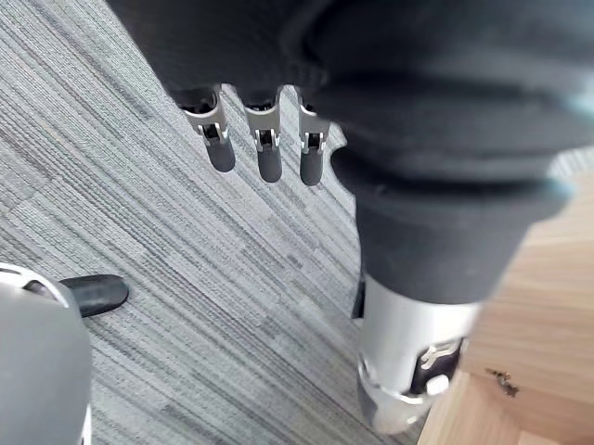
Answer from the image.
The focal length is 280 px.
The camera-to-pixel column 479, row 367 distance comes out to 30.6 inches.
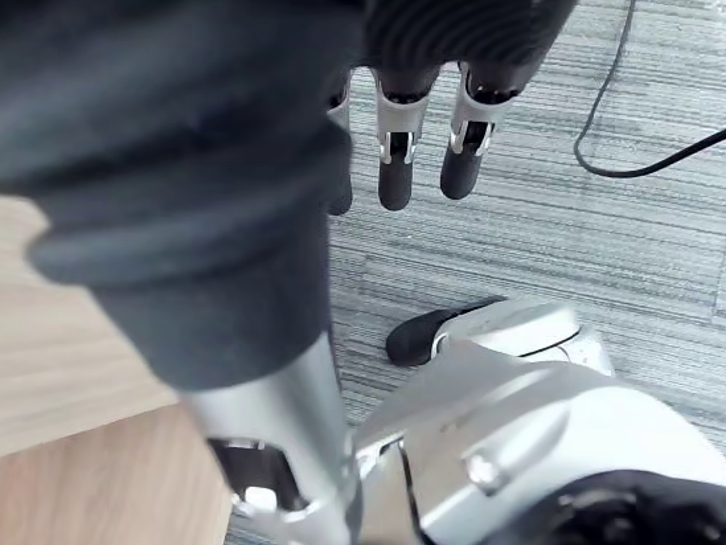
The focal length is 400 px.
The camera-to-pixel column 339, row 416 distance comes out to 2.8 inches.
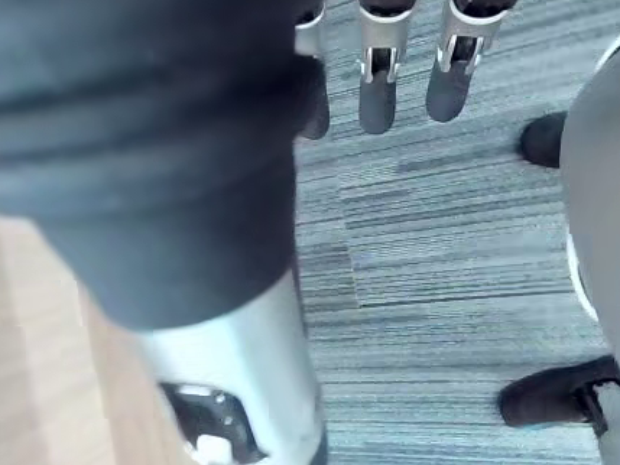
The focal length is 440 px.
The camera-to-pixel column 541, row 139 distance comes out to 20.4 inches.
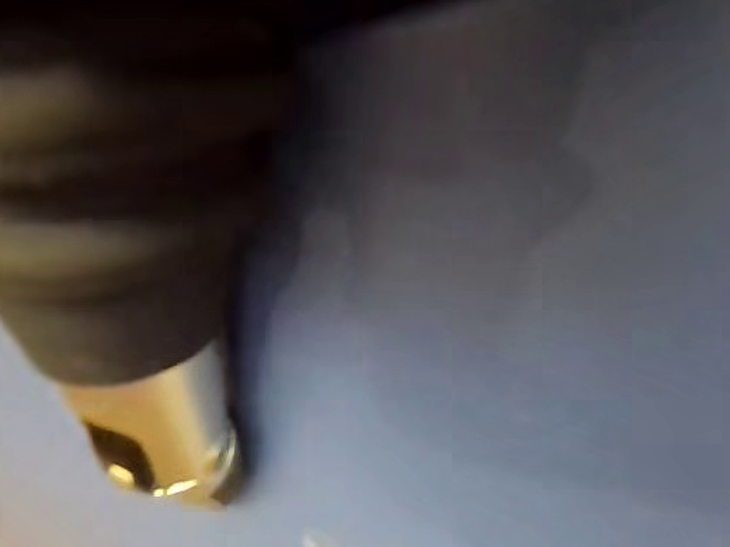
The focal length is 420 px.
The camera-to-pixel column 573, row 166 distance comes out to 3.3 inches.
